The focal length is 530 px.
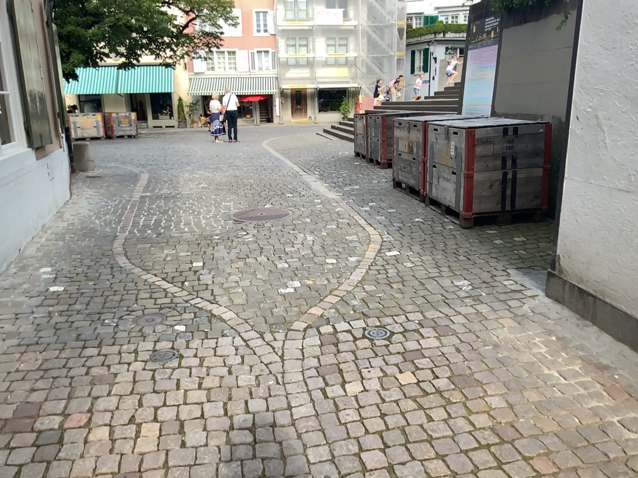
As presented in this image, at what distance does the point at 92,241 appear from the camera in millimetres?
4891

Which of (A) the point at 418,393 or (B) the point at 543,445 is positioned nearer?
(B) the point at 543,445

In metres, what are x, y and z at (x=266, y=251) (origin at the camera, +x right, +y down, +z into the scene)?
(-0.41, 0.11, 4.57)

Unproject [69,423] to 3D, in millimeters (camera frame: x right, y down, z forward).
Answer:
(-1040, 785, 2256)

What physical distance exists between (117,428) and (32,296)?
1764 mm

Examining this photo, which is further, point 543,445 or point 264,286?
point 264,286

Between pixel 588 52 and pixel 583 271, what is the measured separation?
1228 mm

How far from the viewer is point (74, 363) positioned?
2721 mm

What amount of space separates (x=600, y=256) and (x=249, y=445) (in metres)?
2.10

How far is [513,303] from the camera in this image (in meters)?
3.30

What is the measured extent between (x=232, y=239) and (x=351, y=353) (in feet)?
7.82

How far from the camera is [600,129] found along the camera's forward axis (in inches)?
111

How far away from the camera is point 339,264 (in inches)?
167

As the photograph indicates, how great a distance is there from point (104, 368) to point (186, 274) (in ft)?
4.70

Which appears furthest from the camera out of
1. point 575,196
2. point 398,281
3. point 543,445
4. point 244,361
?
point 398,281

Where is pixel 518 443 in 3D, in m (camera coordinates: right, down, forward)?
(0.80, 0.80, 2.07)

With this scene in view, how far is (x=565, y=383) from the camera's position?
2451 millimetres

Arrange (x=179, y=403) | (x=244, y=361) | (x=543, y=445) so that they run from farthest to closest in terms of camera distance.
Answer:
(x=244, y=361) → (x=179, y=403) → (x=543, y=445)

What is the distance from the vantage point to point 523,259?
4.12 metres

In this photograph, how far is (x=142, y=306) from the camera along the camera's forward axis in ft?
11.4

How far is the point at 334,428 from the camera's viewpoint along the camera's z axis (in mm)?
2236

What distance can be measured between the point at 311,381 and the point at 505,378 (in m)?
0.93
